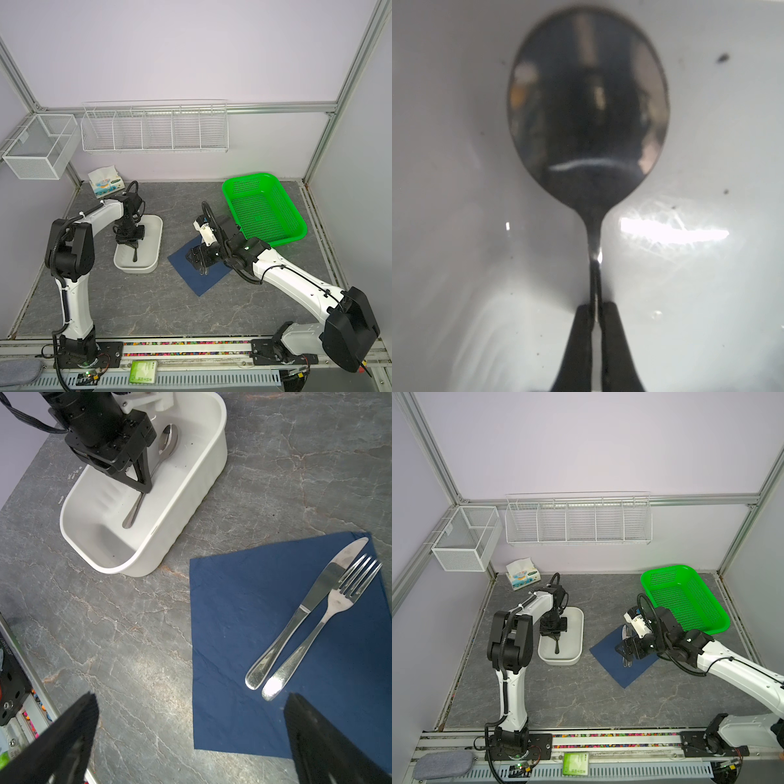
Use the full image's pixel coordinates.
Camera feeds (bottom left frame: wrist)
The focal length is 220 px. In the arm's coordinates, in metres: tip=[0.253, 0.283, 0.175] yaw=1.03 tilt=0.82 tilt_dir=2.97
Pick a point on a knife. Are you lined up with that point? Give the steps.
Knife: pixel (311, 601)
Where the gripper would land if lowered vertically: (240, 672)
Offset right in the image ≈ 0.078 m
Offset up in the image ≈ 0.067 m
Image right, in the arm's axes = (cos(yaw), sin(yaw)) = (cos(1.03), sin(1.03)) = (0.515, 0.857)
Image up, in the arm's axes = (-sin(yaw), cos(yaw)) = (-0.857, 0.515)
Move = offset right * image right + offset up * image up = 0.078 * (0.515, 0.857) + 0.067 * (-0.857, 0.515) = (-0.017, 0.101) m
Target = tip + move = (0.253, 0.283) + (-0.017, 0.101) = (0.236, 0.384) m
Length of the move = sqrt((-0.017)^2 + 0.101^2) = 0.102 m
Lined up (within 0.02 m)? 0.102 >= 0.02, so no
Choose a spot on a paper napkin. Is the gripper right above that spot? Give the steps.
Paper napkin: pixel (240, 629)
Where the gripper would land if lowered vertically: (240, 672)
Offset right in the image ≈ 0.002 m
Offset up in the image ≈ 0.042 m
Image right, in the arm's axes = (cos(yaw), sin(yaw)) = (cos(1.03), sin(1.03)) = (0.515, 0.857)
Image up, in the arm's axes = (-sin(yaw), cos(yaw)) = (-0.857, 0.515)
Move = offset right * image right + offset up * image up = 0.002 * (0.515, 0.857) + 0.042 * (-0.857, 0.515) = (-0.035, 0.023) m
Target = tip + move = (0.253, 0.283) + (-0.035, 0.023) = (0.218, 0.306) m
Length of the move = sqrt((-0.035)^2 + 0.023^2) = 0.042 m
Lined up (within 0.02 m)? 0.042 >= 0.02, so no
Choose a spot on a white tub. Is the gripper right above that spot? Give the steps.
White tub: pixel (212, 469)
Where the gripper would land if lowered vertically: (240, 672)
Offset right in the image ≈ -0.015 m
Offset up in the image ≈ 0.225 m
Image right, in the arm's axes = (cos(yaw), sin(yaw)) = (cos(1.03), sin(1.03)) = (0.515, 0.857)
Image up, in the arm's axes = (-sin(yaw), cos(yaw)) = (-0.857, 0.515)
Move = offset right * image right + offset up * image up = -0.015 * (0.515, 0.857) + 0.225 * (-0.857, 0.515) = (-0.201, 0.103) m
Target = tip + move = (0.253, 0.283) + (-0.201, 0.103) = (0.052, 0.386) m
Length of the move = sqrt((-0.201)^2 + 0.103^2) = 0.226 m
Lined up (within 0.02 m)? 0.226 >= 0.02, so no
